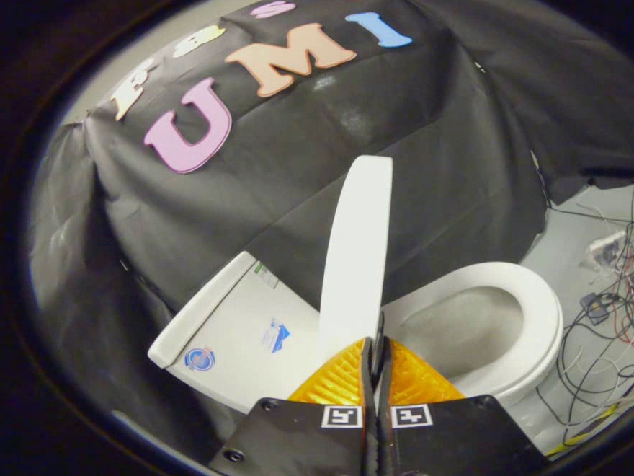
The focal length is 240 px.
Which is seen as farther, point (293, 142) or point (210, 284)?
point (293, 142)

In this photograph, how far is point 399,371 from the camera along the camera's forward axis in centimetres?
9.1

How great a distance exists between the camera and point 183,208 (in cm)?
68.7

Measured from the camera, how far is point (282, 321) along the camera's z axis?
1.328 ft

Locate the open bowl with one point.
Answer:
[460,333]

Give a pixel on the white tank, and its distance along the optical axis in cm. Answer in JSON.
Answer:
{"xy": [238, 333], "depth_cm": 33.0}

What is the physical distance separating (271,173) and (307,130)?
17.5cm

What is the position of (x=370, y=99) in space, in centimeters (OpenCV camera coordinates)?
(13.0, -49.0, 59.8)

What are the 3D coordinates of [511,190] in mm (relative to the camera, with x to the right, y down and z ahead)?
(680, -214, 621)

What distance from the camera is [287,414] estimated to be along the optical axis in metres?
0.061

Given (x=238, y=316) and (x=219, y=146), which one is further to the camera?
(x=219, y=146)

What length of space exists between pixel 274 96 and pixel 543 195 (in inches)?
43.73

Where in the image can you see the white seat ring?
(541, 320)

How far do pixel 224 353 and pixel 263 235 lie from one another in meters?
0.457

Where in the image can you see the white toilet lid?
[356, 254]

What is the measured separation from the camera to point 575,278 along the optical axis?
1.229ft

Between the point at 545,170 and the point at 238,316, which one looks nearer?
the point at 238,316

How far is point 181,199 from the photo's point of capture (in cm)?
68.1

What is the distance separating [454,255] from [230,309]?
2.242ft

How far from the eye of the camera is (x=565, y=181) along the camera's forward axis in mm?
579

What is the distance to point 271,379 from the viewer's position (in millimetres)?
295
